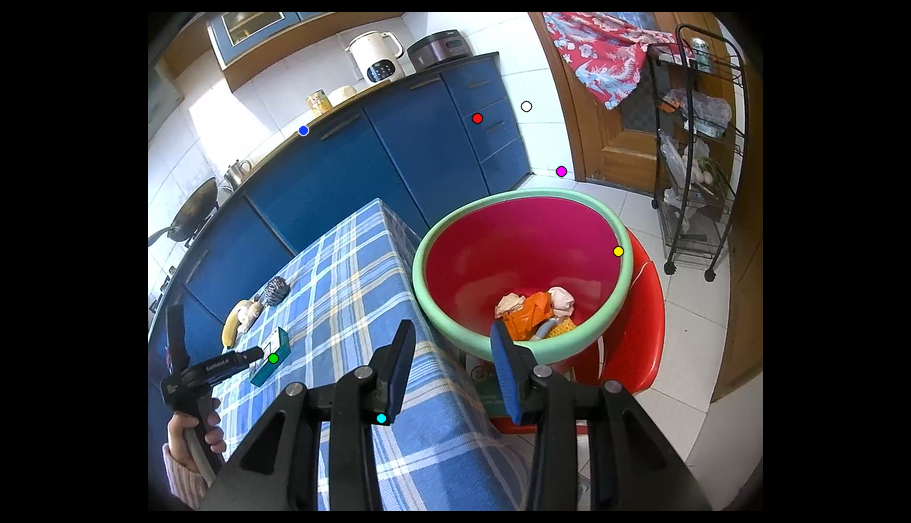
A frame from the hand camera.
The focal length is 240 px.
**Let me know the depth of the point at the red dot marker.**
38.1 inches.

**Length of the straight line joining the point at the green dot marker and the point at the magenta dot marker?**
56.8 inches.

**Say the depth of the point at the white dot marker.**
40.6 inches.

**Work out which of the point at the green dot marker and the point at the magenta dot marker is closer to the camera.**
The point at the green dot marker.

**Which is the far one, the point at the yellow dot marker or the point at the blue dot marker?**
The point at the blue dot marker.

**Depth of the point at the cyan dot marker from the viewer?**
2.5 inches.

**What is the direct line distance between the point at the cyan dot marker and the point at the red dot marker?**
45.7 inches.

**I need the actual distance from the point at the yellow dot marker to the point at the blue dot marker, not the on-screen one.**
31.5 inches.

